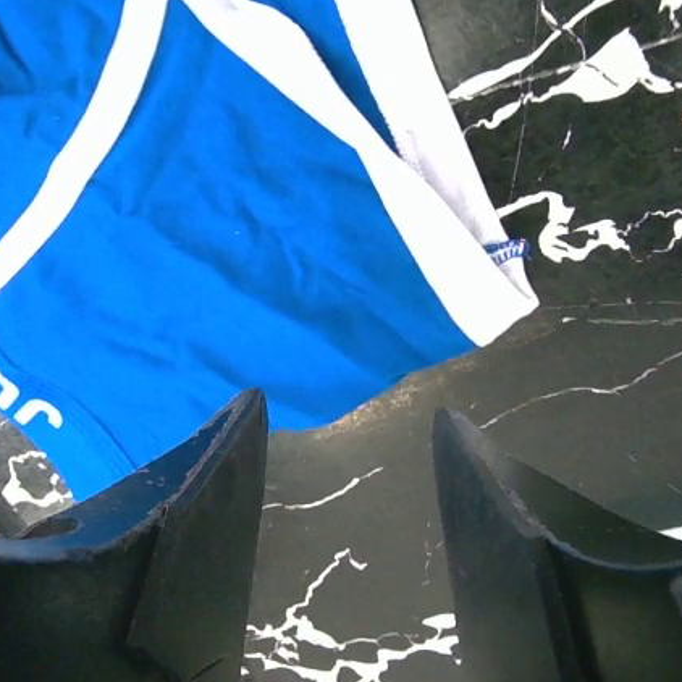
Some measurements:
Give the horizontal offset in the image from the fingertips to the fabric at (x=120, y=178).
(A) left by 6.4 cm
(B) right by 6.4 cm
A
